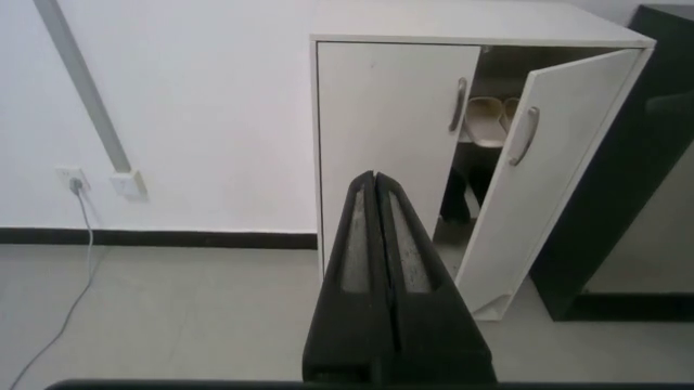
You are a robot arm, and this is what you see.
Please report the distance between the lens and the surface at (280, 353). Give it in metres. 0.881 metres
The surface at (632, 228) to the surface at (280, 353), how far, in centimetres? 83.4 centimetres
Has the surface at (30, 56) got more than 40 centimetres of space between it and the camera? yep
